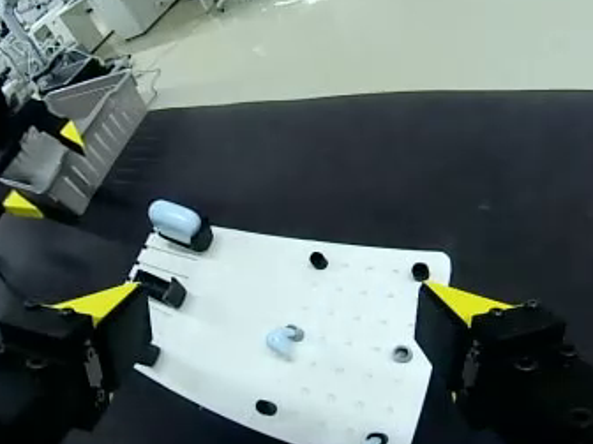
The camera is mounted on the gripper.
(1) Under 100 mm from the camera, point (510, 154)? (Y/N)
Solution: N
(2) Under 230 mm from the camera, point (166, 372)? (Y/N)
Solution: N
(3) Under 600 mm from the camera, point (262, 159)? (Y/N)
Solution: Y
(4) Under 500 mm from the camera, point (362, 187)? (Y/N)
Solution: Y
